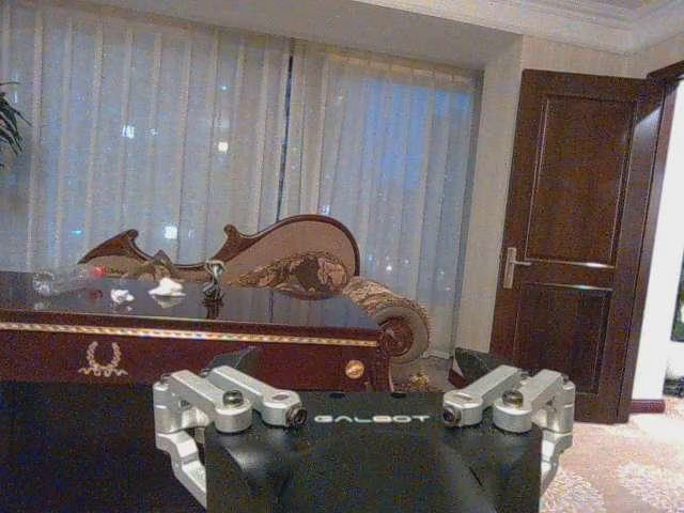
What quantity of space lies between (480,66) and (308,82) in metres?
1.274

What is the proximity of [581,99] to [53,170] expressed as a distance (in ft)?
11.220

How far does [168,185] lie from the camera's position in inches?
119.40

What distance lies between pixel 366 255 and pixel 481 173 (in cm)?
106.4

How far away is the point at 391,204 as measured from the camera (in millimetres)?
3356

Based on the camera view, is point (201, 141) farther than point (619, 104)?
Yes

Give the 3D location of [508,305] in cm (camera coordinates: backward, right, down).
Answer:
(-245.7, 100.2, 27.4)

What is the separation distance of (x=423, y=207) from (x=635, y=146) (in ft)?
4.778

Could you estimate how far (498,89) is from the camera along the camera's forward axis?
8.796ft

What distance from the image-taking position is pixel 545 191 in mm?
2407

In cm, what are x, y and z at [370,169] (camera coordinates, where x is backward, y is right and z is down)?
(-331.0, 25.6, -70.7)

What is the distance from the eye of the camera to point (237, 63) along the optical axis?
3.040 meters

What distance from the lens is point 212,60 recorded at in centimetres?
300.4

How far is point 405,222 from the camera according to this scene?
133.16 inches

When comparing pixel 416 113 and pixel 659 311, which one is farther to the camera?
pixel 416 113

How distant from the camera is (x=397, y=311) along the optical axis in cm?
182.0

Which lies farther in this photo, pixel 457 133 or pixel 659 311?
pixel 457 133

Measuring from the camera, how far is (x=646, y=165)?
2.374 meters

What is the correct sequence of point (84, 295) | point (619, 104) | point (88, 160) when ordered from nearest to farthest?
point (84, 295) < point (619, 104) < point (88, 160)

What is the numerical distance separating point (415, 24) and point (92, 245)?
103.37 inches

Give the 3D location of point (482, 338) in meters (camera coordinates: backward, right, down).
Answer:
(-2.654, 0.919, 0.507)

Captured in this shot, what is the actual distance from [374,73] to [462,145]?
91.9 cm

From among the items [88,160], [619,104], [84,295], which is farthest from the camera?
[88,160]
